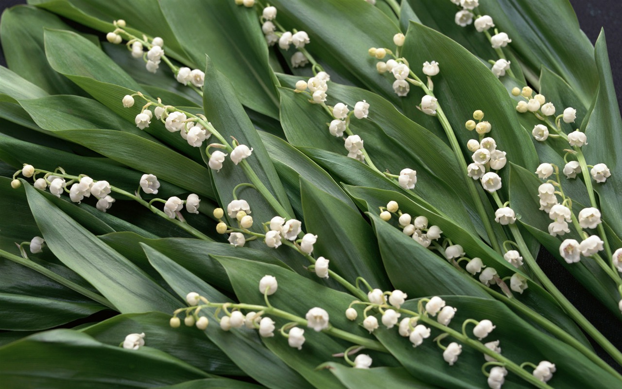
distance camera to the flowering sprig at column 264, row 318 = 0.31 m.
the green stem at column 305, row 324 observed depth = 0.31 m.
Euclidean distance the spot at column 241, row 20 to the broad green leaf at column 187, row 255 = 0.13 m.
